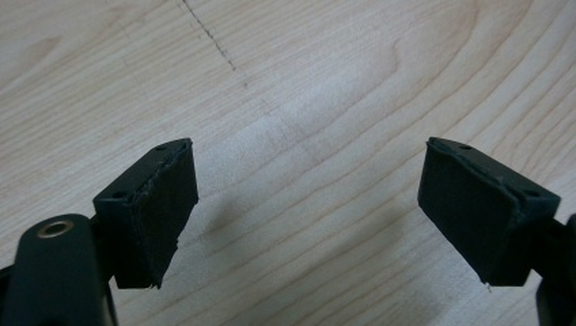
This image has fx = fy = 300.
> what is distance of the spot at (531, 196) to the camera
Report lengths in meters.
0.062 meters.
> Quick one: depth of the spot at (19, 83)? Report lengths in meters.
0.132 meters.
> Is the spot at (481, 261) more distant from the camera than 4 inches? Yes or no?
No.
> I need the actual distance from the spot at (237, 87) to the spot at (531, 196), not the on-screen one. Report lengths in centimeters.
10.8 centimeters.
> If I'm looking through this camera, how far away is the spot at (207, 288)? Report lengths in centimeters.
10.2 centimeters.
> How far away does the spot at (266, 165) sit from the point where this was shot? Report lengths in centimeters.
11.7 centimeters.
